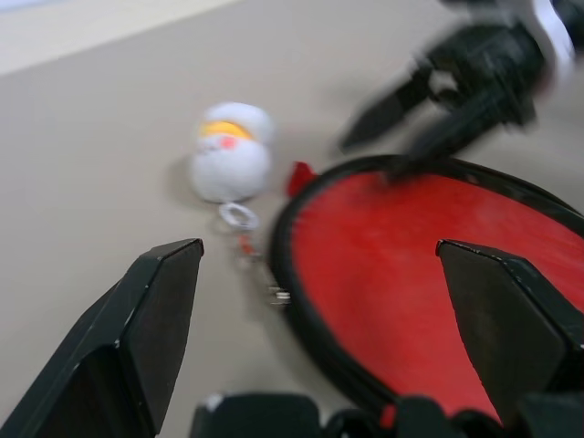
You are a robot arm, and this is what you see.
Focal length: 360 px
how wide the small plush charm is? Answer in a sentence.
The small plush charm is approximately 1.8 in in width.
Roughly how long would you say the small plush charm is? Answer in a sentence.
Physically, the small plush charm is about 2.6 in in length.
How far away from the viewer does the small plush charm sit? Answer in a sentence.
The small plush charm is at a depth of 8.1 in.
